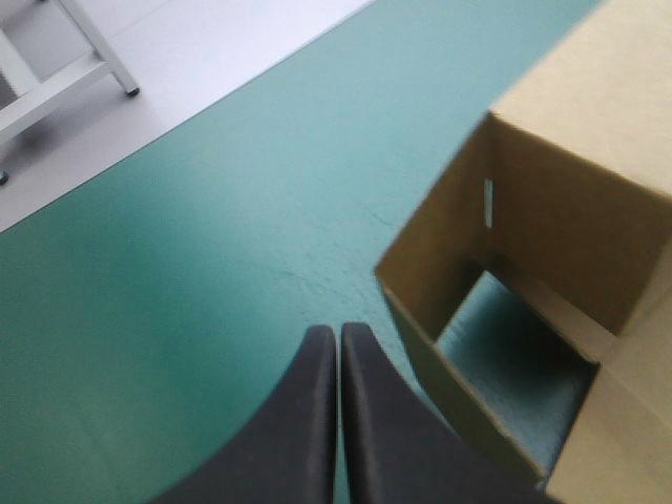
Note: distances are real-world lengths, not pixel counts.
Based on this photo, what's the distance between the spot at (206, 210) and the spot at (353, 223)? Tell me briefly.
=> Close to 0.148 m.
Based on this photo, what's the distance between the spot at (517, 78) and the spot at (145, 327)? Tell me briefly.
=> Close to 0.426 m.
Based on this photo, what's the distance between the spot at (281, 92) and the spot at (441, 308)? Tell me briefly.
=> Close to 0.316 m.
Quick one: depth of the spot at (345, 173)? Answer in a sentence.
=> That's 0.502 m.
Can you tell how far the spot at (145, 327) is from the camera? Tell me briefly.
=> Depth: 0.456 m.
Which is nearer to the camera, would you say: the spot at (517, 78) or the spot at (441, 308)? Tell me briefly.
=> Going with the spot at (441, 308).
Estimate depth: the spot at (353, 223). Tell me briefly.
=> 0.472 m, roughly.
